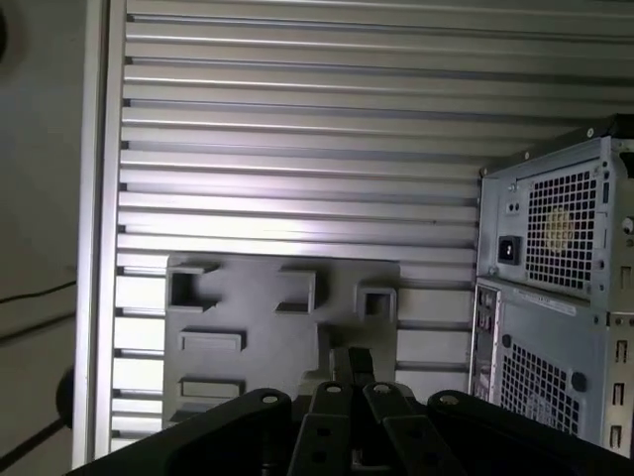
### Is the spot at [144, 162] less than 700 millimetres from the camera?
Yes

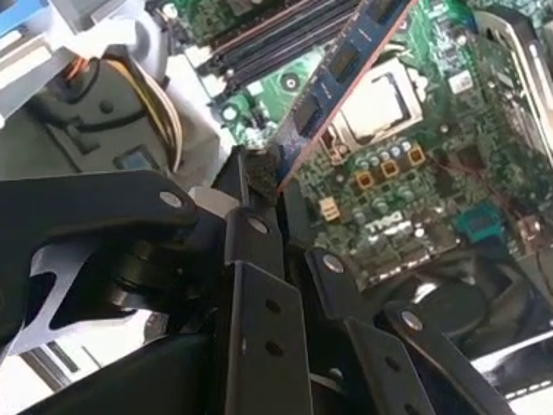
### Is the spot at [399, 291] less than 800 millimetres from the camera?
Yes

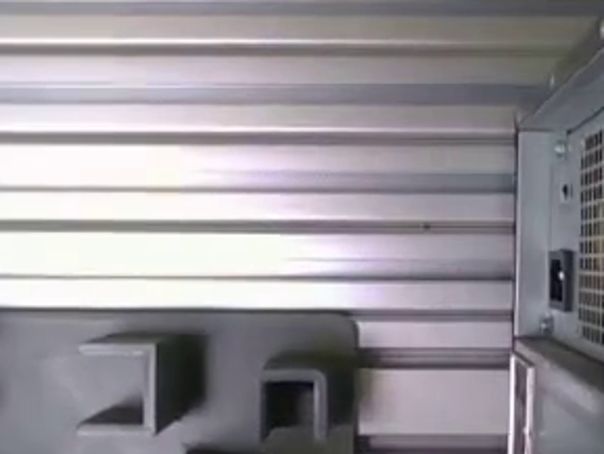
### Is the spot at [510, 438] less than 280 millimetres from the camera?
No

